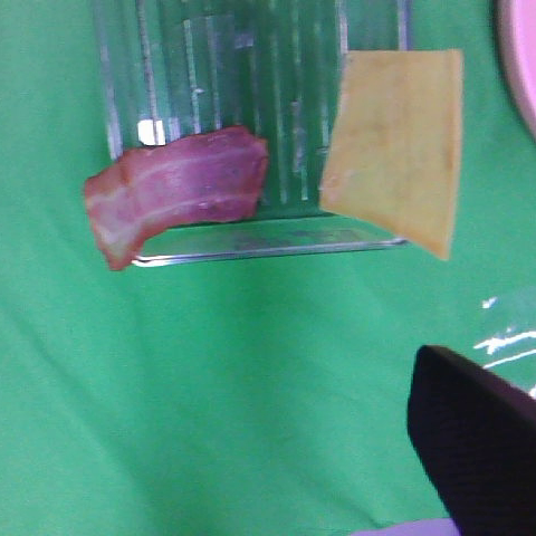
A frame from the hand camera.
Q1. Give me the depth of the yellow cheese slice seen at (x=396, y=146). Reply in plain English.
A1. In camera coordinates, the yellow cheese slice seen at (x=396, y=146) has a depth of 0.247 m.

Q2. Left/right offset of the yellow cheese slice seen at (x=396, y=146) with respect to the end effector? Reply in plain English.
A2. Centering the tool tip on the yellow cheese slice seen at (x=396, y=146) calls for a sideways translation of 0.095 m to the right.

